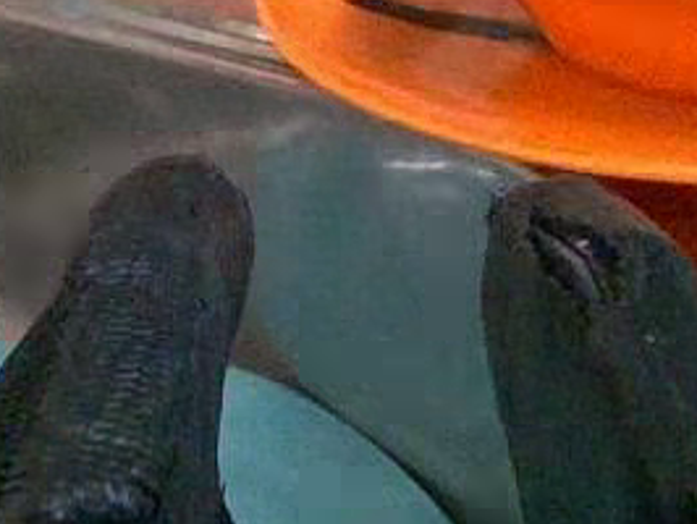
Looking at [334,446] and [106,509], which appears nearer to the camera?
[106,509]

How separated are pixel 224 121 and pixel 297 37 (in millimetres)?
60

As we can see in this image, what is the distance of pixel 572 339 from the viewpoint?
0.080 meters

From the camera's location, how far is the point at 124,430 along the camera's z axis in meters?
0.065

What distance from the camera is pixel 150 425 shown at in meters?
0.066

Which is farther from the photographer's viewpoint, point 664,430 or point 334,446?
point 334,446

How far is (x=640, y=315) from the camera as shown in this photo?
7.7cm

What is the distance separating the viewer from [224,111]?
33.9 cm

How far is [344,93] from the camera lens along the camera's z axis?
25.7 centimetres

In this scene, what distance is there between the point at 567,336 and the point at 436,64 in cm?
22.6

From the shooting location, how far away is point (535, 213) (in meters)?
0.091

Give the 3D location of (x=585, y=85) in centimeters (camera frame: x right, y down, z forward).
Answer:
(6.4, -4.8, 28.9)

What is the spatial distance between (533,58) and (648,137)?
5.7 centimetres

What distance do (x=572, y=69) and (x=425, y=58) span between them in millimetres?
41

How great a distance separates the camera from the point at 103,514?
0.199 feet

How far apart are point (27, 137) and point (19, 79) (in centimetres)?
2.4

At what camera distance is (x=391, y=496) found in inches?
13.63

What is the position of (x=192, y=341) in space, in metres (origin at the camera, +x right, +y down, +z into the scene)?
(-0.011, 0.006, 0.075)

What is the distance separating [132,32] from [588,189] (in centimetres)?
29.4

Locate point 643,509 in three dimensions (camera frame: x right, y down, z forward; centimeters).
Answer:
(1.8, 1.5, 6.8)
